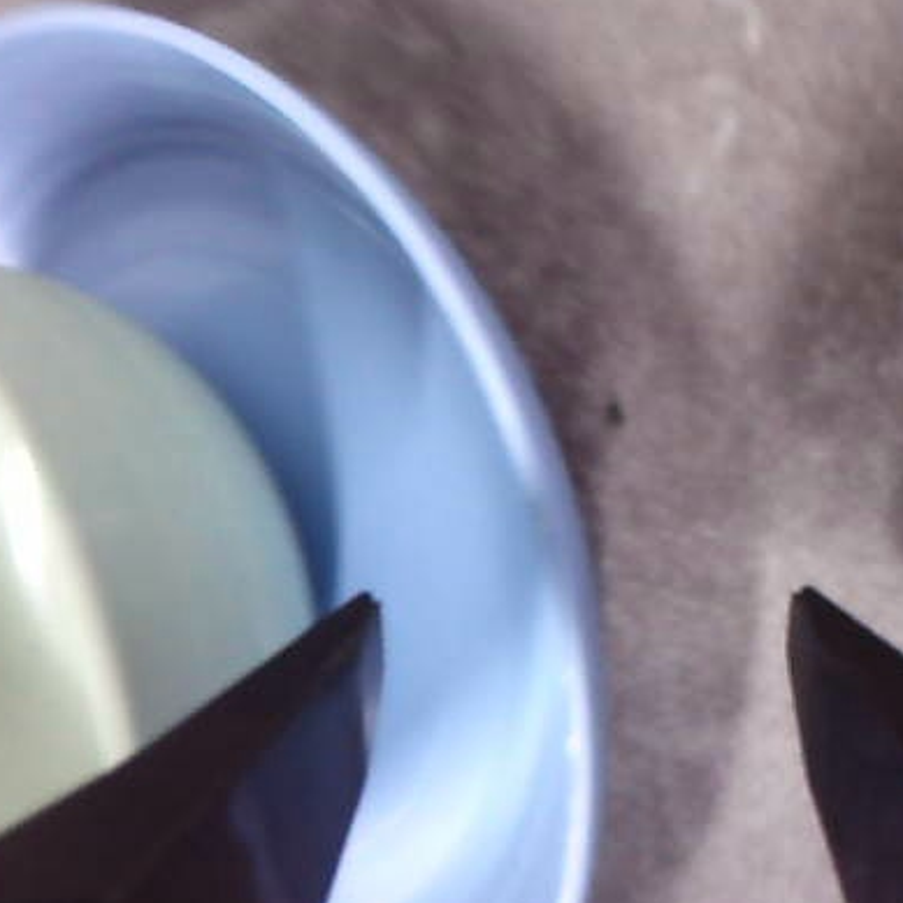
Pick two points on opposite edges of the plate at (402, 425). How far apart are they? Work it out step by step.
Physical size: about 16.2 cm
Opposite edges: (1, 22), (588, 886)
Size in the image = sqrt((588 - 1)^2 + (886 - 22)^2) = 1045 px
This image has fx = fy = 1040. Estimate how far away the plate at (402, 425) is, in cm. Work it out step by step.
Depth = focal length * physical size / size in the image = 1040 * 16.2 / 1045 = 16.1 cm
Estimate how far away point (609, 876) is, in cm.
16.2
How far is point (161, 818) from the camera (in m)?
0.08
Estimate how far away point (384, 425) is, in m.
0.17
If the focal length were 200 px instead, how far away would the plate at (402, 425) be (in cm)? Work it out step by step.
Depth = focal length * physical size / size in the image = 200 * 16.2 / 1045 = 3.1 cm
